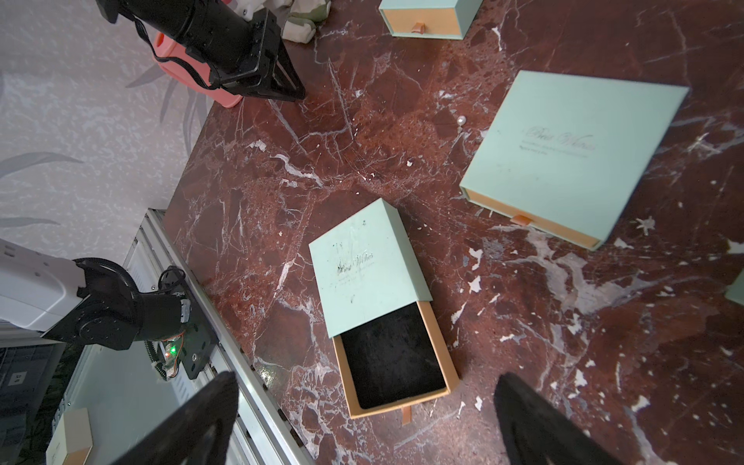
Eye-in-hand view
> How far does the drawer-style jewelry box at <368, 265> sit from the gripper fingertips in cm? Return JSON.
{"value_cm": 13.6}
